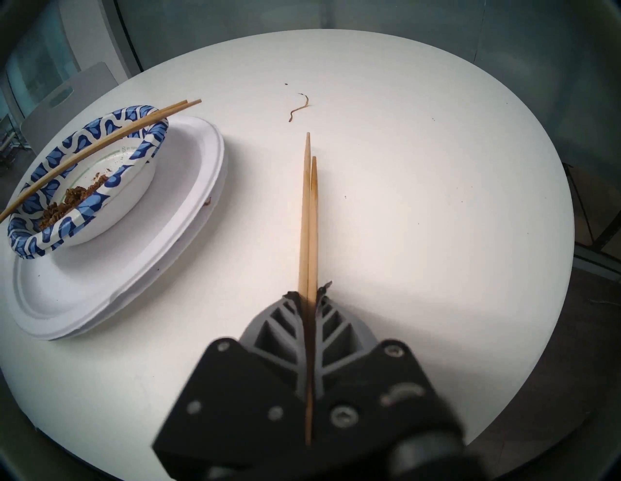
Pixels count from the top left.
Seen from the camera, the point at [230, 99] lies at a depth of 32.6 cm.
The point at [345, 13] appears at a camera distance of 58.9 cm.
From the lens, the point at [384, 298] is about 13.7 cm away.
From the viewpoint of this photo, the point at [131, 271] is 12.6 cm away.
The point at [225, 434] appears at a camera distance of 4.5 cm.
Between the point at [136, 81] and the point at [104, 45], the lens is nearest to the point at [136, 81].
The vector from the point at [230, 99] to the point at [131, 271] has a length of 29.6 cm.
